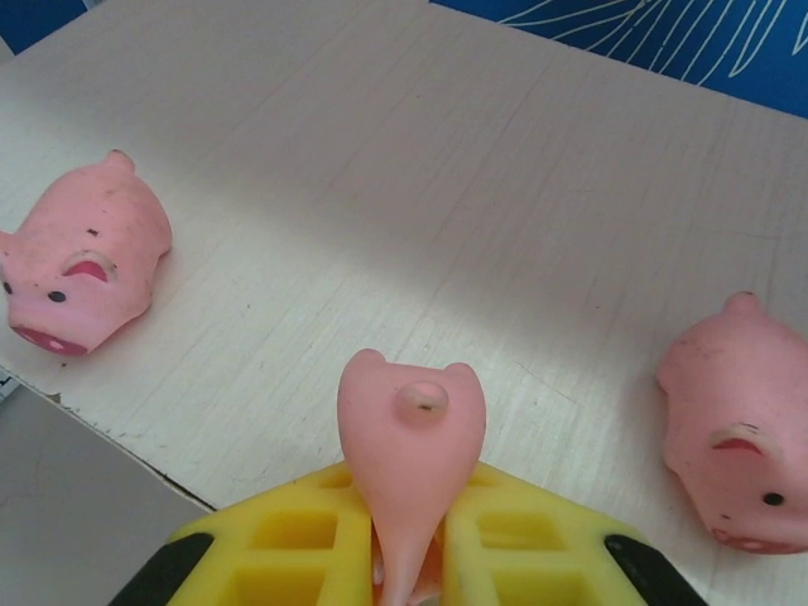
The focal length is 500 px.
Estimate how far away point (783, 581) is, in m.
0.100
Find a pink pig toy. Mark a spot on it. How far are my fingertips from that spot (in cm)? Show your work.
Where the fingertips would meet: at (408, 480), depth ~ 9.4 cm
Pink pig toy: at (82, 255), depth ~ 10.8 cm
Ahead = object depth - fingertip depth = 10.8 - 9.4 = 1.4 cm
Right of the fingertips ~ -7.2 cm
Down from the fingertips ~ -4.4 cm
Total distance = sqrt(ahead**2 + right**2 + down**2) = sqrt(1.4**2 + (-7.2)**2 + (-4.4)**2) = 8.6 cm
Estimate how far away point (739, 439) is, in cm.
8.8
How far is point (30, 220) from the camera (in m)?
0.113
